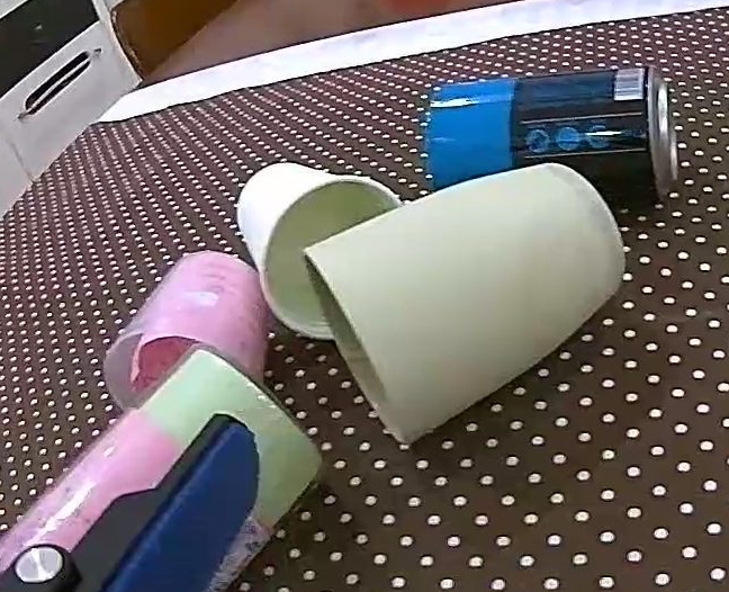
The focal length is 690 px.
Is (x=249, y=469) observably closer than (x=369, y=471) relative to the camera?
Yes

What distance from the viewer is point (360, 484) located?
25.7cm

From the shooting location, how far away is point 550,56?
1.539ft

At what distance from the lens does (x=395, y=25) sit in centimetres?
61.9

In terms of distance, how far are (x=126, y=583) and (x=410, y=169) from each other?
0.357 meters

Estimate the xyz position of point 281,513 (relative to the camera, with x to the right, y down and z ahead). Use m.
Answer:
(-0.031, 0.075, 0.234)

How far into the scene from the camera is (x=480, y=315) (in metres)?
0.224

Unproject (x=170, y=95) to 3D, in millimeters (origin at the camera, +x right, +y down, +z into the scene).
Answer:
(-214, -204, 698)

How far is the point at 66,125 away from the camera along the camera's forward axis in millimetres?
1515

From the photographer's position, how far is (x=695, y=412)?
22.2 centimetres

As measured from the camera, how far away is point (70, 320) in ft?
1.400

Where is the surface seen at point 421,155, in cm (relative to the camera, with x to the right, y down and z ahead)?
(3.4, -8.6, 42.0)

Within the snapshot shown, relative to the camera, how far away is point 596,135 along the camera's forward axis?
11.10 inches

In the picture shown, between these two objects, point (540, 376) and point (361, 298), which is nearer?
point (361, 298)

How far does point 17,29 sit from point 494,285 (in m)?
1.524

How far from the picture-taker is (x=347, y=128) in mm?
485

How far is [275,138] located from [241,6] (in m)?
0.532

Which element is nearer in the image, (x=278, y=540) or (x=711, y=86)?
(x=278, y=540)

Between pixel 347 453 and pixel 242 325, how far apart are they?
6.7 centimetres

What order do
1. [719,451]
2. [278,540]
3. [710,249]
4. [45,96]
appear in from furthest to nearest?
[45,96], [710,249], [278,540], [719,451]

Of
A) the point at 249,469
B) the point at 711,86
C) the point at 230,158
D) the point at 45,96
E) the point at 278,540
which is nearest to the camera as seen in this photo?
the point at 249,469

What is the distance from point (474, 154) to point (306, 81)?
319 millimetres
